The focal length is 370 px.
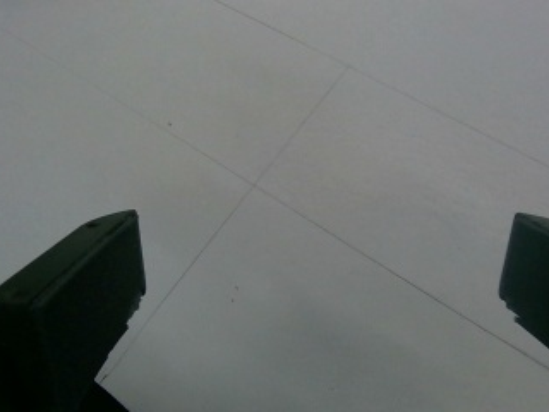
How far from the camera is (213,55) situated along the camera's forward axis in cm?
21.8

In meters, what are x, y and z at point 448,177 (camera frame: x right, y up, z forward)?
(0.087, 0.014, 0.184)

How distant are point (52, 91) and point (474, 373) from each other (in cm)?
25.5

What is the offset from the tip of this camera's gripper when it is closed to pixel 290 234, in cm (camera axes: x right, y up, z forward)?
(-0.4, -0.5, 6.3)

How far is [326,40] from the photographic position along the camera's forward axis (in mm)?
219

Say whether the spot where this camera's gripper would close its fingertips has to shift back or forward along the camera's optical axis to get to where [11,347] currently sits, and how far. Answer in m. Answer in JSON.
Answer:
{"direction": "back", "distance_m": 0.055}

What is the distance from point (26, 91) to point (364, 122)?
0.191 meters

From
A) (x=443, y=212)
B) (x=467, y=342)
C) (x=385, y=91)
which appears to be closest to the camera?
(x=467, y=342)

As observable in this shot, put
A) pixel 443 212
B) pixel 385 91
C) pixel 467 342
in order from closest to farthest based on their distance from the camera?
pixel 467 342, pixel 443 212, pixel 385 91

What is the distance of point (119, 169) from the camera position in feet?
0.630

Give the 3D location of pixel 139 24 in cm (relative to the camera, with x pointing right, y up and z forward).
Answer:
(-8.2, 11.1, 23.0)

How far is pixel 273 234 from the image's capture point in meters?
0.176

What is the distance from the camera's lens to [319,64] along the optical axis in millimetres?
213

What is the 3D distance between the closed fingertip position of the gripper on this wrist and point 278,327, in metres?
0.065

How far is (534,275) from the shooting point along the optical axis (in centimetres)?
8.2

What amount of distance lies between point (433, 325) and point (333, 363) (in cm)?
4.6

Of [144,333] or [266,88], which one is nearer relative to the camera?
[144,333]

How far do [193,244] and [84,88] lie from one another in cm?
11.6

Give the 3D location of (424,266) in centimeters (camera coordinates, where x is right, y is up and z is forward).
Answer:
(6.9, -2.8, 16.7)

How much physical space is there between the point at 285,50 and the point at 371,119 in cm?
6.7

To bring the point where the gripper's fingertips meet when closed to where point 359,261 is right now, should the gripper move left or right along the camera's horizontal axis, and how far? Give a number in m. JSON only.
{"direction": "right", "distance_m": 0.027}

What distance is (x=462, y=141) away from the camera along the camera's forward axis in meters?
0.191

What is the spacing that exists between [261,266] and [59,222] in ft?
0.333

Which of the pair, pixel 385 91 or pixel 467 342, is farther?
pixel 385 91

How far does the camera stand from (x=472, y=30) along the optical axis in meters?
0.220

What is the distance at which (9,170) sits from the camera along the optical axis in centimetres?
19.5

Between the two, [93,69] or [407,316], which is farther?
[93,69]
